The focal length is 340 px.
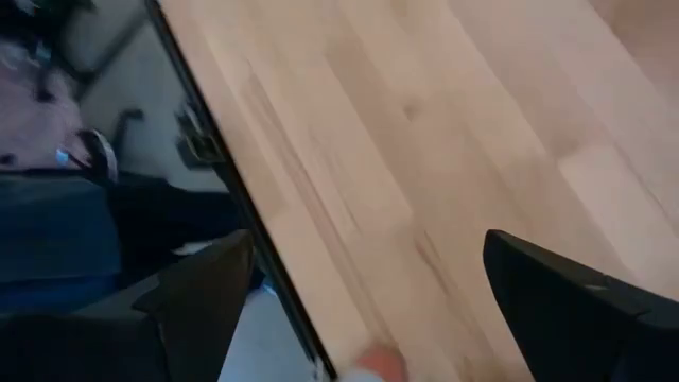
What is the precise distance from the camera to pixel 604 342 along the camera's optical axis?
65 millimetres

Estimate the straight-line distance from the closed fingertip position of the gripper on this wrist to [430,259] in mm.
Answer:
286

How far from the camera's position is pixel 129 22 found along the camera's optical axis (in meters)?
1.888

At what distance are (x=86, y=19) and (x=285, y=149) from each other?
238.7cm

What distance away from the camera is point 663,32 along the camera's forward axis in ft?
0.939

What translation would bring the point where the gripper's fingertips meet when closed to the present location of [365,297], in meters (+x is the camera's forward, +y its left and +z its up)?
(0.301, -0.020, -0.108)

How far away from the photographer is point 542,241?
0.329 metres

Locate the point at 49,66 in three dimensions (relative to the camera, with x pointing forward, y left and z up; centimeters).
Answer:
(219.9, 186.6, 79.9)

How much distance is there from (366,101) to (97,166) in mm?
2001

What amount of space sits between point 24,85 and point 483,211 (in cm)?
281.4

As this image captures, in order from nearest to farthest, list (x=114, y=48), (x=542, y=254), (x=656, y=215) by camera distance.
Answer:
(x=542, y=254)
(x=656, y=215)
(x=114, y=48)

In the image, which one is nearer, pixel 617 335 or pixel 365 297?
pixel 617 335

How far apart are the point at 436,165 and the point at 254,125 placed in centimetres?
25.0

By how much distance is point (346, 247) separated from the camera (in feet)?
1.371

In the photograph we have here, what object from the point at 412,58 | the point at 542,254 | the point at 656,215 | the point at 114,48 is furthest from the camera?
the point at 114,48

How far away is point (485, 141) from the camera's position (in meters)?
0.347

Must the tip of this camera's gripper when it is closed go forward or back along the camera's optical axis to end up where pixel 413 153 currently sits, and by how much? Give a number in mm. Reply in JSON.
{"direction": "forward", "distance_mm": 270}

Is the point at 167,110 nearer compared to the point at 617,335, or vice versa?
the point at 617,335

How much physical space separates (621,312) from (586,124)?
31.4 cm

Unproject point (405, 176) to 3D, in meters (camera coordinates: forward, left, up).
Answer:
(0.383, -0.073, 0.016)

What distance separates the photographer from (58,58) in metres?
2.211

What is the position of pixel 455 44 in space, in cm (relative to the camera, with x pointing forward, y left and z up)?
(35.6, -12.0, 15.2)

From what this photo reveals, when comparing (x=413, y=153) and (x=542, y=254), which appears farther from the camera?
(x=413, y=153)

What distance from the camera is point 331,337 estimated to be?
1.417ft

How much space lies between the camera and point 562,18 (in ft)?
1.034

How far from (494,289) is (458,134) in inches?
11.10

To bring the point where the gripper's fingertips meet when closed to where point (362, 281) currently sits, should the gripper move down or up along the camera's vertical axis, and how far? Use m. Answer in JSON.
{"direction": "down", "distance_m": 0.089}
